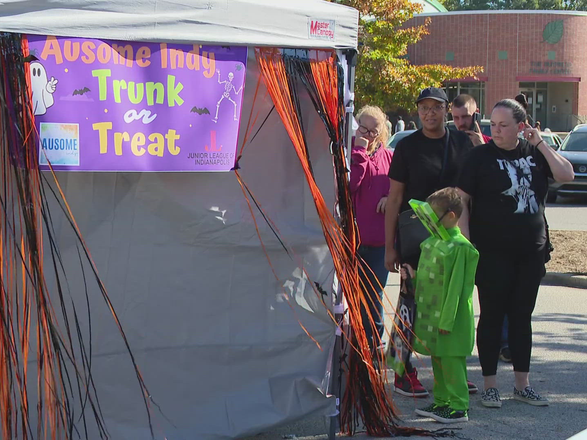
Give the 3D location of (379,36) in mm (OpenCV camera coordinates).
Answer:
(2427, -5194, 45200)

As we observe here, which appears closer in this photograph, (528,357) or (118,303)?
(118,303)

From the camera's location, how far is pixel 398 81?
47.1 m

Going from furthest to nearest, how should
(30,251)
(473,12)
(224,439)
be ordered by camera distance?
(473,12) → (224,439) → (30,251)

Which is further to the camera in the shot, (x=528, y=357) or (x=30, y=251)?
(x=528, y=357)

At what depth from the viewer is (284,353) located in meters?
8.58

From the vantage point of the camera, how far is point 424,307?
357 inches

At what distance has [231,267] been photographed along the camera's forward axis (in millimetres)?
8362

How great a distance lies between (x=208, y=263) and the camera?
8246mm

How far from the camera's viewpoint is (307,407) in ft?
28.0

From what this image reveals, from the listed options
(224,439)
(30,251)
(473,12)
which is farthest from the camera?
(473,12)

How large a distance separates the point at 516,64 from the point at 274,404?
72172mm

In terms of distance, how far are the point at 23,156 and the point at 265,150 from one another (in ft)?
6.53

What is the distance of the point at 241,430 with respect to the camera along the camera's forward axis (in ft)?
27.1

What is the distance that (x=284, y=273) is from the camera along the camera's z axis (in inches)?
338

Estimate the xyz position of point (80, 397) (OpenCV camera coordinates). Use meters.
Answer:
(-0.99, 0.82, 7.43)

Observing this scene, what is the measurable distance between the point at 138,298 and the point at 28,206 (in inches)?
48.3

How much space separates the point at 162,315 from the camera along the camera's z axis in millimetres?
8068

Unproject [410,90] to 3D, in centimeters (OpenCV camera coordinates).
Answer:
(355, -392, 4841)

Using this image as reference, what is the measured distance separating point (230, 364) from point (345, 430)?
2.88 feet

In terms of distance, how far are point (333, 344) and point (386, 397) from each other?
404 mm

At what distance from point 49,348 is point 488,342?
3.54 meters

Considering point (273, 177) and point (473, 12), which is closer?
point (273, 177)
